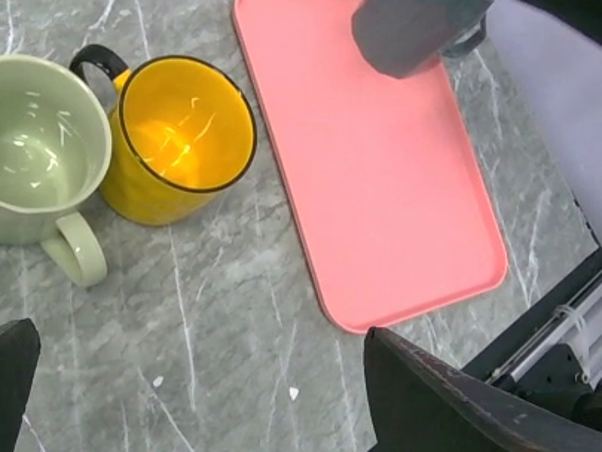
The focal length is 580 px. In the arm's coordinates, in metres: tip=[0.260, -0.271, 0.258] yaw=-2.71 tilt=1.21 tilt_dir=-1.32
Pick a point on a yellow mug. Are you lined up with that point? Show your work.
Yellow mug: at (182, 116)
Spot straight below the gripper: (39, 396)
Gap right in the image ≈ 0.071 m
Gap up in the image ≈ 0.191 m
Image right, in the arm's axes = (cos(yaw), sin(yaw)) = (cos(-2.71), sin(-2.71)) = (-0.908, -0.418)
Image up, in the arm's axes = (-sin(yaw), cos(yaw)) = (0.418, -0.908)
Move = gap right · image right + gap up · image up = 0.071 · (-0.908, -0.418) + 0.191 · (0.418, -0.908) = (0.015, -0.203) m
Target = tip + move = (0.260, -0.271) + (0.015, -0.203) = (0.275, -0.474) m
Length of the move = √(0.015² + (-0.203)²) = 0.204 m
Lined up (within 0.02 m)? 0.204 ≥ 0.02, so no
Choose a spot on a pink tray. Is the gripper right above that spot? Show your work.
Pink tray: at (403, 241)
Spot straight below the gripper: (39, 396)
Gap right in the image ≈ 0.295 m
Gap up in the image ≈ 0.146 m
Image right, in the arm's axes = (cos(yaw), sin(yaw)) = (cos(-2.71), sin(-2.71)) = (-0.908, -0.418)
Image up, in the arm's axes = (-sin(yaw), cos(yaw)) = (0.418, -0.908)
Move = gap right · image right + gap up · image up = 0.295 · (-0.908, -0.418) + 0.146 · (0.418, -0.908) = (-0.207, -0.256) m
Target = tip + move = (0.260, -0.271) + (-0.207, -0.256) = (0.053, -0.527) m
Length of the move = √((-0.207)² + (-0.256)²) = 0.329 m
Lined up (within 0.02 m)? 0.329 ≥ 0.02, so no
